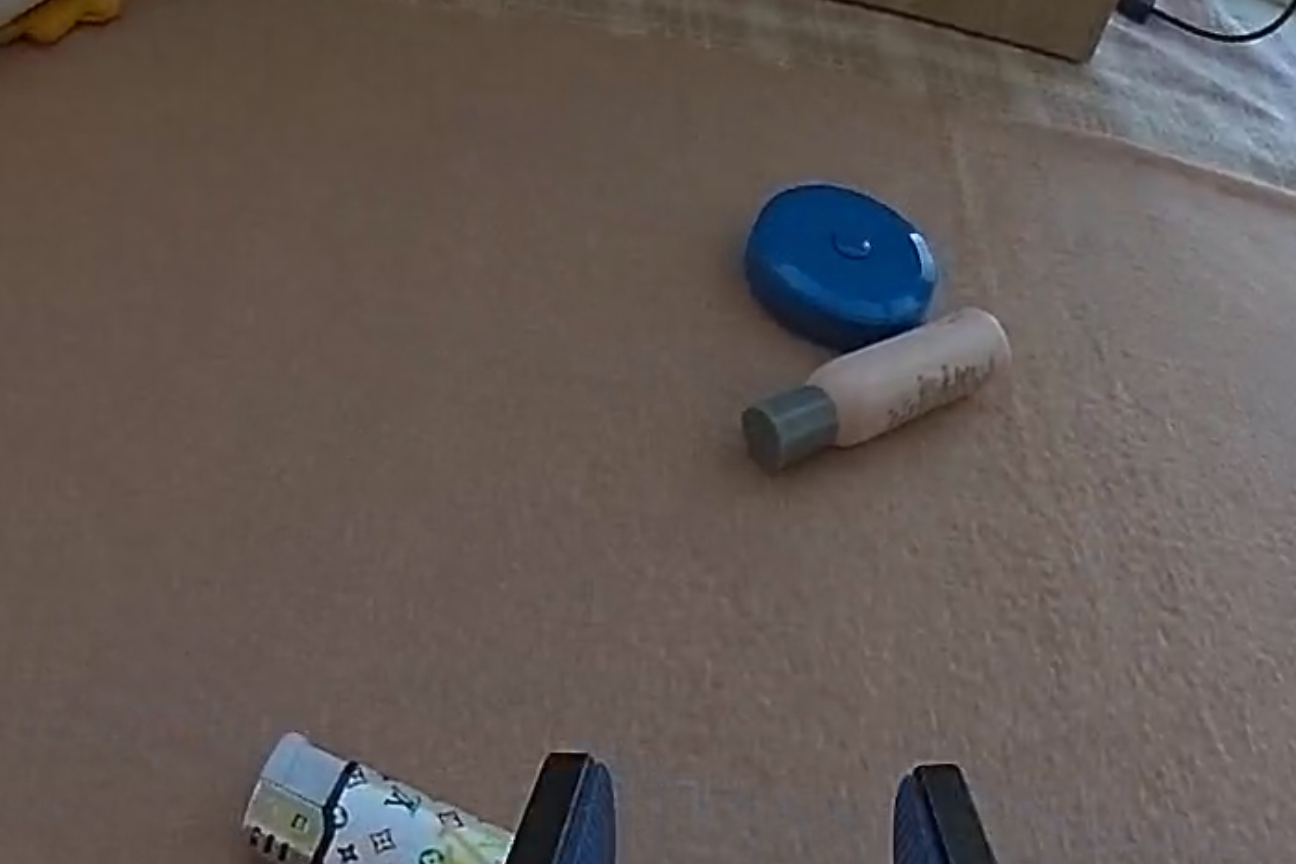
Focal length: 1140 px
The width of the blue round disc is 0.049 m.
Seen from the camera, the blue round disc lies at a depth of 0.283 m.
